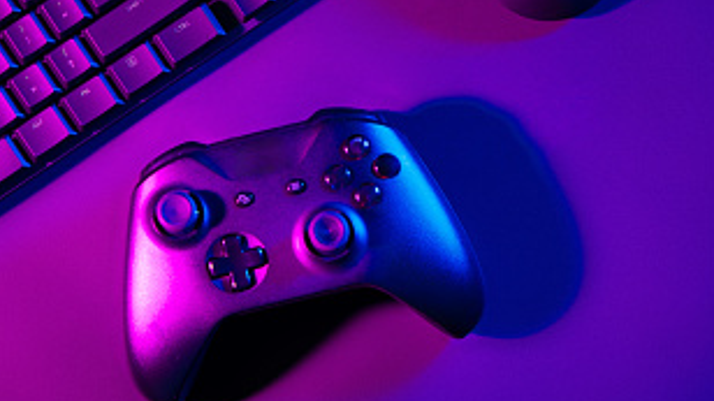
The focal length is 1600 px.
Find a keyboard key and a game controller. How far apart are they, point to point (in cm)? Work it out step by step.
Keyboard key: at (140, 15), depth ≈ 70.7 cm
Game controller: at (283, 239), depth ≈ 69.7 cm
Offset across the image ≈ 11.8 cm
Depth offset = 70.7 − 69.7 = 1.0 cm
Total distance = √(offset across the image² + depth offset²) = √(11.8² + 1.0²) = 11.8 cm
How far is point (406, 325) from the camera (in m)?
0.735
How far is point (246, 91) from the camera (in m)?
0.740
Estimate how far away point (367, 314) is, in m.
0.736
